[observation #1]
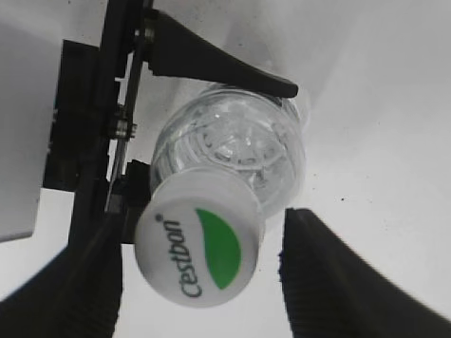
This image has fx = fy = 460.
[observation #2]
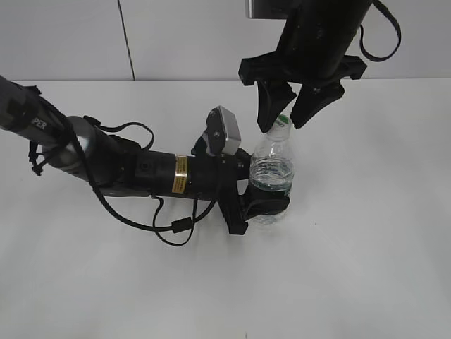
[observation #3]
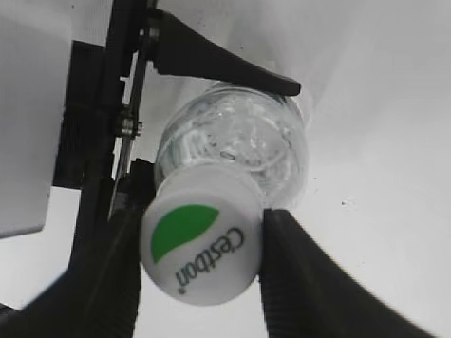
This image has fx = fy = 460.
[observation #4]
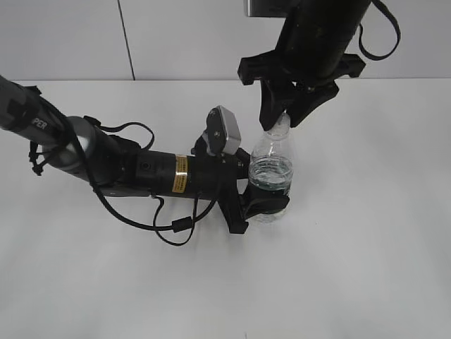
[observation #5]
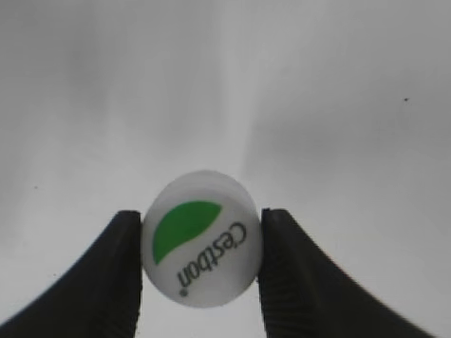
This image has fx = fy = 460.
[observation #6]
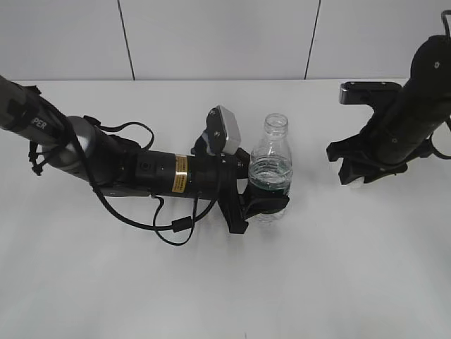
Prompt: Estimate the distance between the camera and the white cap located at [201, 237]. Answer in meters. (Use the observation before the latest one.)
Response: 0.108

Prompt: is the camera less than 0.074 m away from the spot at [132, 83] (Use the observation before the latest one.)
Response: nope

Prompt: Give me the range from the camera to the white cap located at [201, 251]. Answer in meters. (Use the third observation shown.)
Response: 0.108

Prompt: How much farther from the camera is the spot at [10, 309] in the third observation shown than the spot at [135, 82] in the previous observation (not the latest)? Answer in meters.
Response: 0.205

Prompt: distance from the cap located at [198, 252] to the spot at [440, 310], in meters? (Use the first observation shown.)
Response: 0.242

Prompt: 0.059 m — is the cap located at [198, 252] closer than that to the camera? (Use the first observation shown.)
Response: nope

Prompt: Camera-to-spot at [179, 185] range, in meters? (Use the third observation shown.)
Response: 0.110

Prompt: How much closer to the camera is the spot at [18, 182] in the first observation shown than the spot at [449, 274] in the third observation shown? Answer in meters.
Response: 0.168

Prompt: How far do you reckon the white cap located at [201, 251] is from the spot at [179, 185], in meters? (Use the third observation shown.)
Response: 0.016

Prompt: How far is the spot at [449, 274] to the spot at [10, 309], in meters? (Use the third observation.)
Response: 0.308

